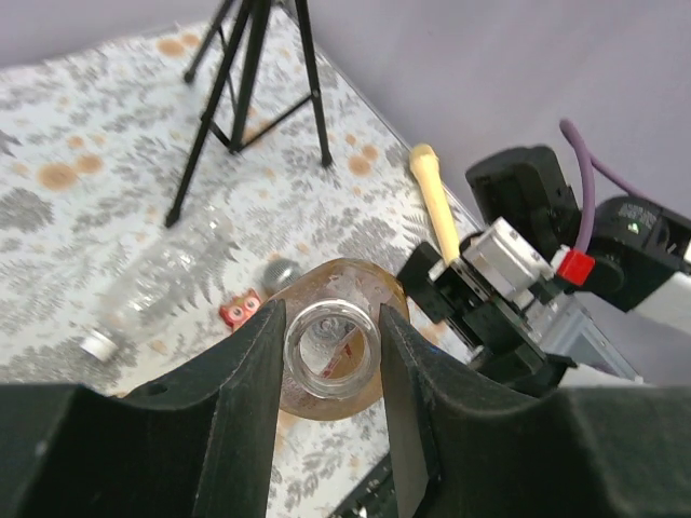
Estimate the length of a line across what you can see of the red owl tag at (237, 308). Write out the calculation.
Actual size ≈ 5.2 cm
Opposite edges: (225, 320), (256, 292)
Size in pixels = √((256 − 225)² + (320 − 292)²) = 42 px
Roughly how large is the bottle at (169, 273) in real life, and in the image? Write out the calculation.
Actual size ≈ 24.0 cm
Opposite edges: (90, 353), (226, 216)
Size in pixels = √((226 − 90)² + (353 − 216)²) = 193 px
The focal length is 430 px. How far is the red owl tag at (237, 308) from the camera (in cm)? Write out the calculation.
Depth = focal length × actual size ÷ size in pixels = 430 × 5.2 ÷ 42 = 53.2 cm
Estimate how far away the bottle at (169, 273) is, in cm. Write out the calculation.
Depth = focal length × actual size ÷ size in pixels = 430 × 24.0 ÷ 193 = 53.5 cm
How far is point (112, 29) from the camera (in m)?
0.637
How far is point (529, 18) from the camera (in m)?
0.563
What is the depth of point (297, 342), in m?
0.148
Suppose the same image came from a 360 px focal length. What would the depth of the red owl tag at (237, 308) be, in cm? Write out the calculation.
Depth = focal length × actual size ÷ size in pixels = 360 × 5.2 ÷ 42 = 44.6 cm
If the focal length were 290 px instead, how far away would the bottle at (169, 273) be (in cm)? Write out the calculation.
Depth = focal length × actual size ÷ size in pixels = 290 × 24.0 ÷ 193 = 36.1 cm
